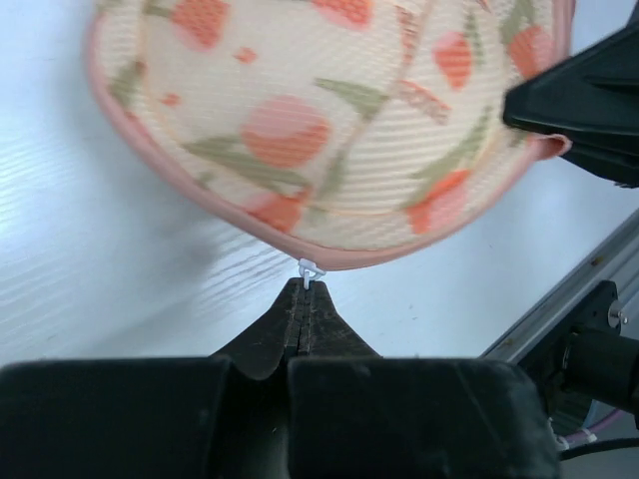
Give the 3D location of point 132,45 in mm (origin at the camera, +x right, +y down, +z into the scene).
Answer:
(-59, -62, 121)

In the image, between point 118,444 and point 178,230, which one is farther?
point 178,230

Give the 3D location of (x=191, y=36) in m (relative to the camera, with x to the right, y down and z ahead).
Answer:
(-0.041, -0.065, 0.120)

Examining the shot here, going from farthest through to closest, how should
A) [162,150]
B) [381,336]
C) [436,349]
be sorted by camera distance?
[436,349] > [381,336] > [162,150]

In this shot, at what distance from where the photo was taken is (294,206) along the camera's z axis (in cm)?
12.3

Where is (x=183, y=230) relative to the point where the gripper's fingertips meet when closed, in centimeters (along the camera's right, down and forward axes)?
(-5.9, -2.3, 3.1)

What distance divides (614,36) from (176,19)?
6.56 inches

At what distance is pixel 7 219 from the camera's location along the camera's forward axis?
0.14 metres

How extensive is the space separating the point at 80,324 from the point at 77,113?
0.09 metres

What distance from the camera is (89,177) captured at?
6.24 inches

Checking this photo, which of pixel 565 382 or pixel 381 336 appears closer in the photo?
pixel 381 336

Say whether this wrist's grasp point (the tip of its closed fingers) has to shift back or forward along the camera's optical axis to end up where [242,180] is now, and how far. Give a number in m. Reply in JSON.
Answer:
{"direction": "back", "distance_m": 0.027}

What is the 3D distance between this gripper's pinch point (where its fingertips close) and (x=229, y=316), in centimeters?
6.6

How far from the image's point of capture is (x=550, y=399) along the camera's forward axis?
0.37 m

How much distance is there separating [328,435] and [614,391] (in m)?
0.40

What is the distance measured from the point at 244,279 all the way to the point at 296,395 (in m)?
0.17

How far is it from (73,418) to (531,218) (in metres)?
0.36

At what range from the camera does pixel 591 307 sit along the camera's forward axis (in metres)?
0.39

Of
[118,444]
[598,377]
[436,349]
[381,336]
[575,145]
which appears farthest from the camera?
[598,377]

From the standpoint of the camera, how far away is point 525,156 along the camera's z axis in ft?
0.51

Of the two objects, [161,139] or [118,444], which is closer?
[118,444]

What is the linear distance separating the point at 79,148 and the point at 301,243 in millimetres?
104

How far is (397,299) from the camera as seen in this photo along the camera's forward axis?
0.26m

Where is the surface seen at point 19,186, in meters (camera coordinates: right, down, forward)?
(-0.115, -0.022, 0.146)

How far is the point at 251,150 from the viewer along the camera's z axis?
12.0 cm

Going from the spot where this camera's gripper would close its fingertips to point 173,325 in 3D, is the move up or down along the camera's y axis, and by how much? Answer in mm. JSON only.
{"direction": "down", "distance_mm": 22}

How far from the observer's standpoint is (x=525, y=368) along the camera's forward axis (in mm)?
336
